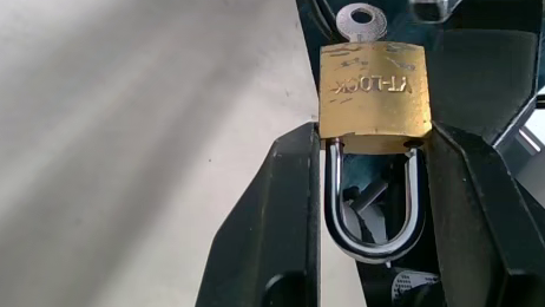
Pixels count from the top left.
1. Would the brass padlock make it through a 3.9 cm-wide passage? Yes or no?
yes
